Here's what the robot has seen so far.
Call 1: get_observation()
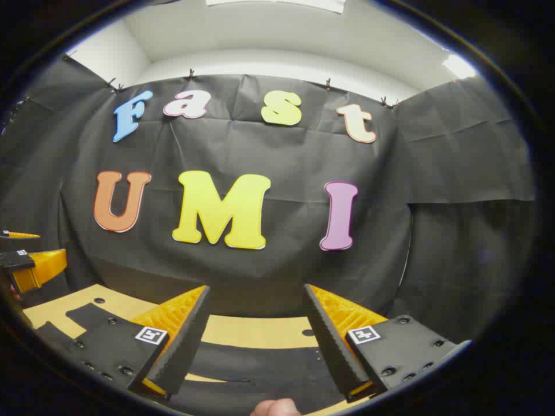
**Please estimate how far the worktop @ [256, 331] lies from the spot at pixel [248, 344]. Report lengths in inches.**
3.3 inches

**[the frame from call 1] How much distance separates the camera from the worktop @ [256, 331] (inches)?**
19.9 inches

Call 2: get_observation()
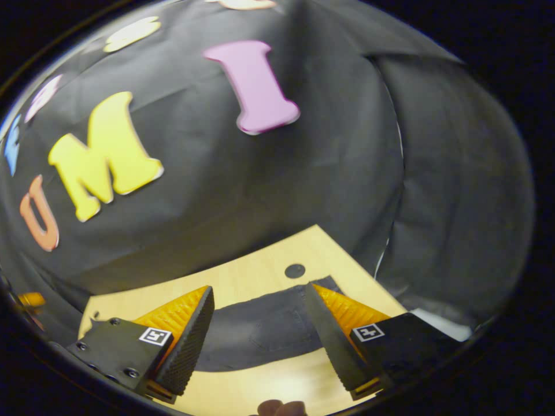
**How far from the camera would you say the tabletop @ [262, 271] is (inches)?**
18.1 inches

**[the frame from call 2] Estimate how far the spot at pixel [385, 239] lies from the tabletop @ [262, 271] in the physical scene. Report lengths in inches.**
23.5 inches

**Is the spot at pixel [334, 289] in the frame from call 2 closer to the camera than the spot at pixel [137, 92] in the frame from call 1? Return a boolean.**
true

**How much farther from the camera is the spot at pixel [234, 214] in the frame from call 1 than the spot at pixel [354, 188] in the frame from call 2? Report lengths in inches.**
3.2 inches

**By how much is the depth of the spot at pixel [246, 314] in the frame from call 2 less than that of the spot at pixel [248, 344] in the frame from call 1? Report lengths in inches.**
3.3 inches

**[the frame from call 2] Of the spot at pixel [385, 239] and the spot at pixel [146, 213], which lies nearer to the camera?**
the spot at pixel [146, 213]

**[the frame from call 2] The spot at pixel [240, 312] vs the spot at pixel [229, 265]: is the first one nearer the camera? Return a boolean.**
true

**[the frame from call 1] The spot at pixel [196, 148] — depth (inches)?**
25.1 inches

